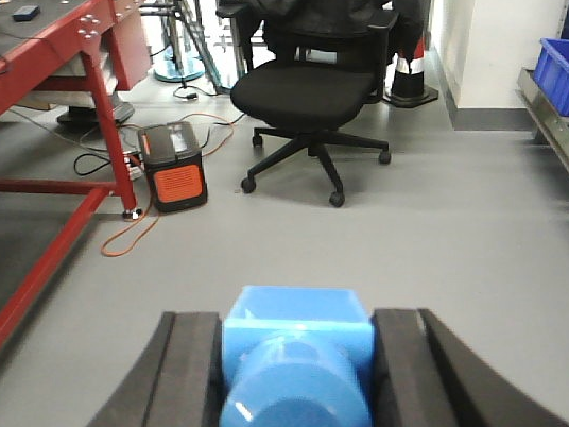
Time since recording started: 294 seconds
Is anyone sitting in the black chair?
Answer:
No, the black chair is empty.
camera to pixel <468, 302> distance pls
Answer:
It's about 1.62 m away.
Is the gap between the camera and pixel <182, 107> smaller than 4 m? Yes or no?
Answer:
Yes.
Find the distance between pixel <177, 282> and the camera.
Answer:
Around 1.76 m.
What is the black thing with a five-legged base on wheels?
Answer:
An office swivel chair.
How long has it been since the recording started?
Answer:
It has been 294 seconds since the recording started.
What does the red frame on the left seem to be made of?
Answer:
It seems to be made of painted metal.
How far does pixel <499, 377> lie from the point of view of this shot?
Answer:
The depth is 0.09 m.
